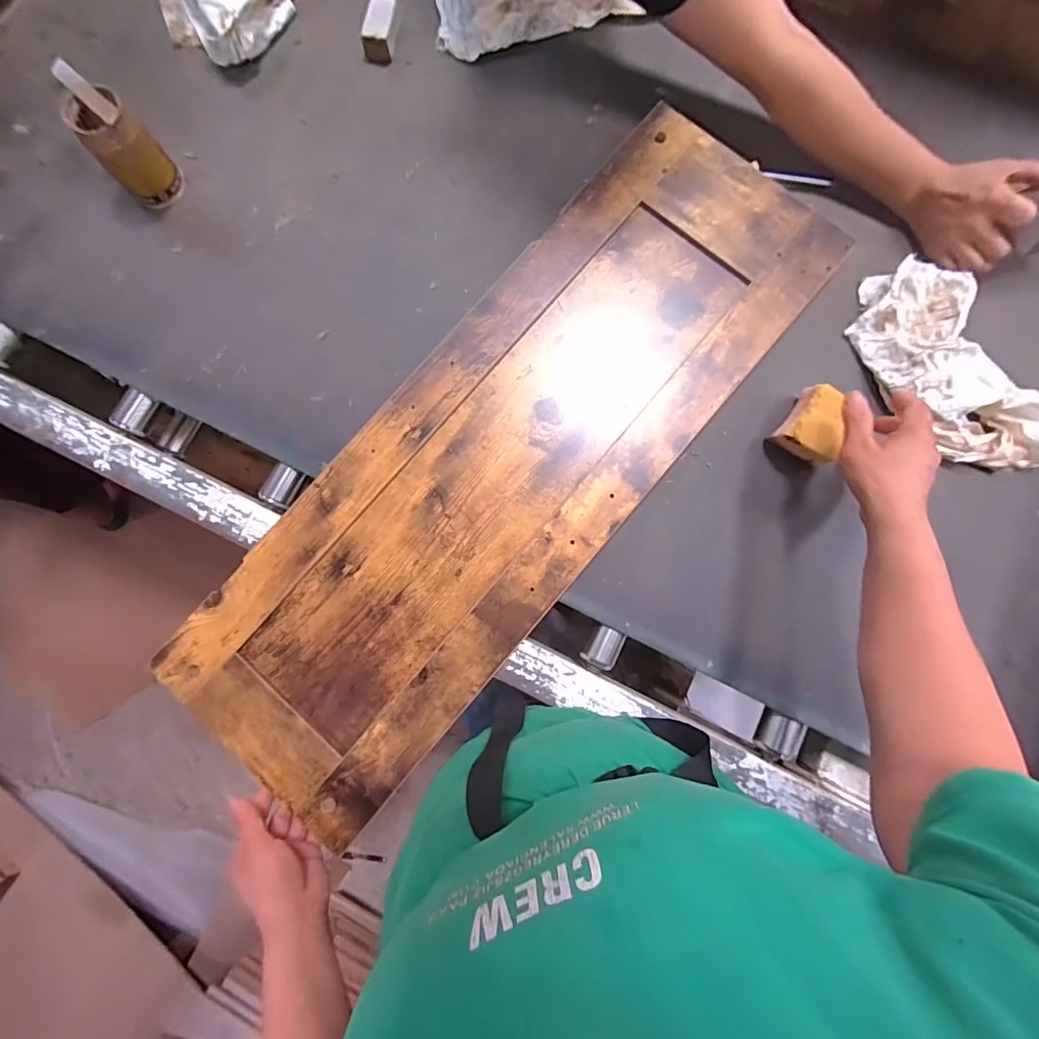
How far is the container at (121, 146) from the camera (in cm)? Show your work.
Opposite edges: (66, 93), (168, 205)
True span ≈ 16.9 cm
Span in pixels = √((168 − 66)² + (205 − 93)²) = 151 px
Focal length ≈ 460 px
Distance = focal length × true span / span in pixels = 460 × 16.9 / 151 = 51.5 cm
